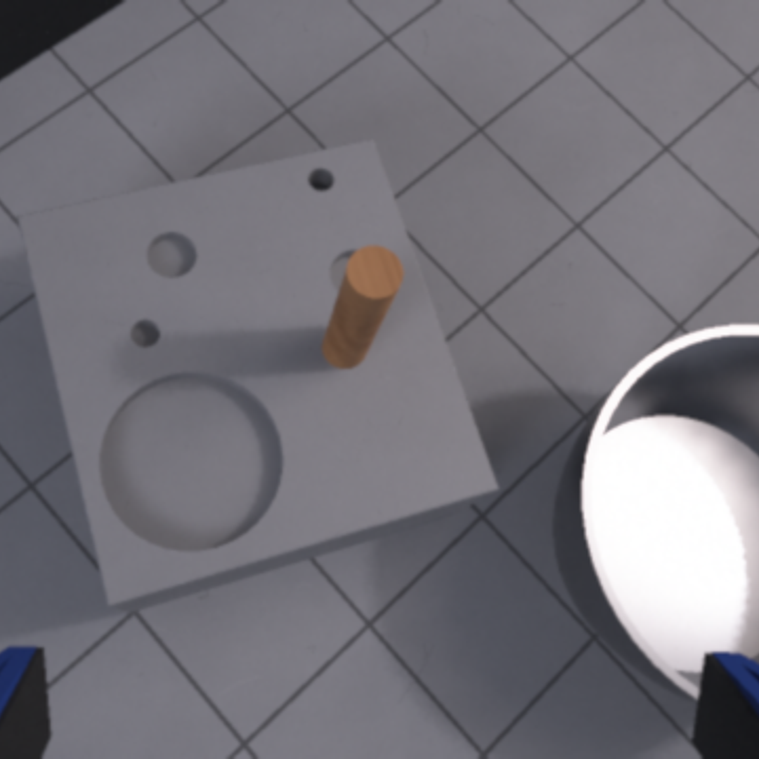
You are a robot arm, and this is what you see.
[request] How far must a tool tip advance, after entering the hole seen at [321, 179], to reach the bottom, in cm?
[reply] 1 centimetre.
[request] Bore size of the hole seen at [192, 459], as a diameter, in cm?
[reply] 5 centimetres.
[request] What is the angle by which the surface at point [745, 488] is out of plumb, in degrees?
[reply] 90 deg.
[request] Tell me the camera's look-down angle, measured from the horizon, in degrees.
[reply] 71 deg.
